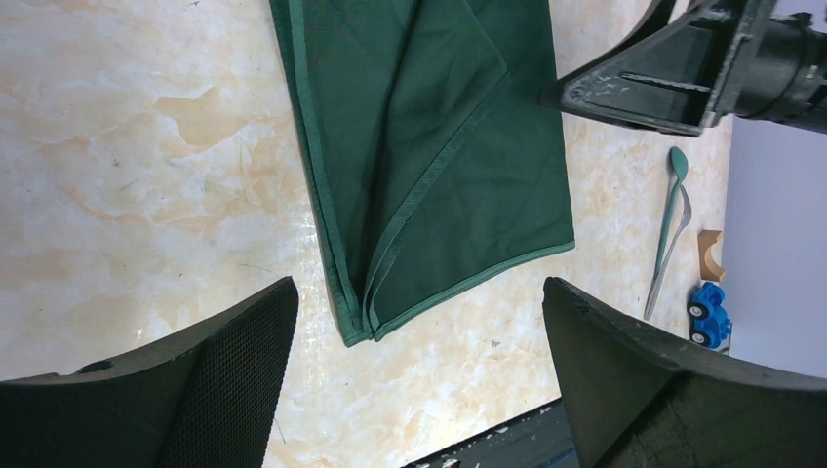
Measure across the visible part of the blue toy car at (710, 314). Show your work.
True size: about 5.3 cm
Edges: (690, 317), (726, 313)
Size in the image = sqrt((726 - 690)^2 + (317 - 313)^2) = 36 px
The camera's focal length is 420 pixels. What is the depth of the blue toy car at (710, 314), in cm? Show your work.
Distance from the camera = focal length * true size / size in the image = 420 * 5.3 / 36 = 61.8 cm
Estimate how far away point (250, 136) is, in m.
0.233
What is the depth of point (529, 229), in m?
0.384
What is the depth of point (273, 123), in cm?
24.0
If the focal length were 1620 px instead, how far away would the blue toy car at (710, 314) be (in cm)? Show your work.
Distance from the camera = focal length * true size / size in the image = 1620 * 5.3 / 36 = 238.5 cm
